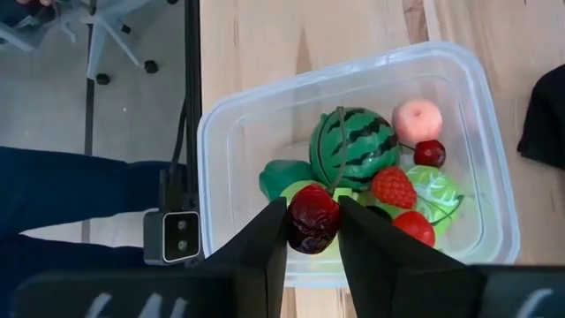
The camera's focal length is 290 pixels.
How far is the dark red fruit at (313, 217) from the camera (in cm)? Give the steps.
True size ≈ 2.5 cm
Edge pixels: (313, 184), (313, 253)
Size in the image = 253 − 184 = 69 px
Depth = focal length × true size ÷ size in the image = 290 × 2.5 ÷ 69 = 10.5 cm
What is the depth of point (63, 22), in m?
1.200
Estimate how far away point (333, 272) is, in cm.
15.7
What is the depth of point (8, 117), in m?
2.058
